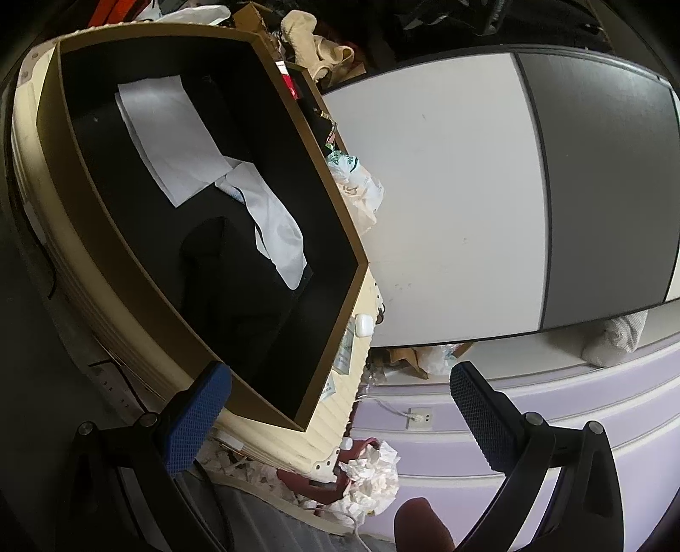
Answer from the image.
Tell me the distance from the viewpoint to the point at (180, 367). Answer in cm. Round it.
About 17 cm
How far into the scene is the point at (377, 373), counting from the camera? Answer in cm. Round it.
About 96 cm
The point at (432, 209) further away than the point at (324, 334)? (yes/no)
Yes
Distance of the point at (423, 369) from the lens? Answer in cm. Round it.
About 81 cm
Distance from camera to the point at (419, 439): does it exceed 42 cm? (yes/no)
Yes
